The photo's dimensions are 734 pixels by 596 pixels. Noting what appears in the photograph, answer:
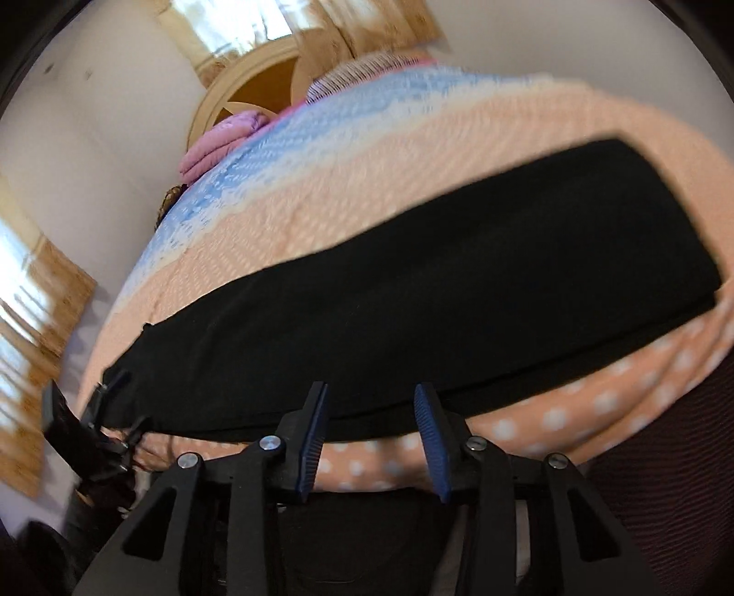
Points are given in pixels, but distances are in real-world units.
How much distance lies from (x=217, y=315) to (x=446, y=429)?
0.249 meters

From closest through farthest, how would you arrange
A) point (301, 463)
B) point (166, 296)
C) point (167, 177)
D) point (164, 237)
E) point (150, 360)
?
point (301, 463) < point (150, 360) < point (166, 296) < point (164, 237) < point (167, 177)

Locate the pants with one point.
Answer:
(436, 284)

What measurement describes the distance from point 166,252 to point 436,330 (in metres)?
0.828

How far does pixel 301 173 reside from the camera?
1.504 ft

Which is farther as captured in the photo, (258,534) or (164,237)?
(164,237)

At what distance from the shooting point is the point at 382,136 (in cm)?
40.3

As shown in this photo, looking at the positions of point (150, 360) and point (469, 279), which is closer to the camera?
point (469, 279)

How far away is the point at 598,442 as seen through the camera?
0.296ft

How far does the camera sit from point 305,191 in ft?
1.254

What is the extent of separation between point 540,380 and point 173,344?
359mm

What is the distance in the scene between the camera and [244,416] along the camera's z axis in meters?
0.179

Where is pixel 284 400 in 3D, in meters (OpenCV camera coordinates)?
(-0.055, 0.053, 0.170)

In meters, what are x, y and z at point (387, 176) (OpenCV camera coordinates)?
(0.018, -0.148, 0.272)

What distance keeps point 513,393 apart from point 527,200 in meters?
0.119

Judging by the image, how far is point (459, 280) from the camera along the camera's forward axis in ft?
0.477

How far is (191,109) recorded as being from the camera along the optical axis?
1.287 metres

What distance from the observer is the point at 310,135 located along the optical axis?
2.058 ft
